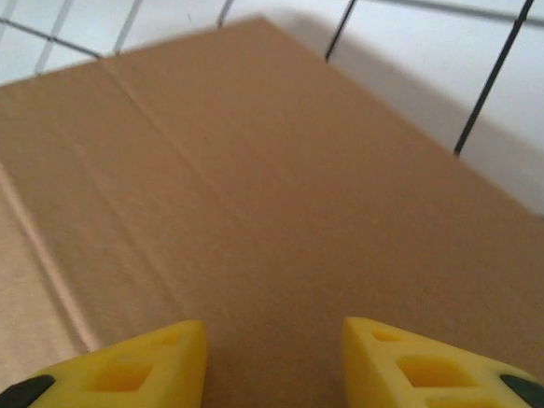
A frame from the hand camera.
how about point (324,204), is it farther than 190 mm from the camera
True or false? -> False.
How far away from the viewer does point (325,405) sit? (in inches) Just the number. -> 3.8
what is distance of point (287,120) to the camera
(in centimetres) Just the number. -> 16.3
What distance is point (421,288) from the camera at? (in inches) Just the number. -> 4.8
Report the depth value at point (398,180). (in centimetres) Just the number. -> 14.9
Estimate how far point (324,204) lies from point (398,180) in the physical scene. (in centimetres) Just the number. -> 3.5
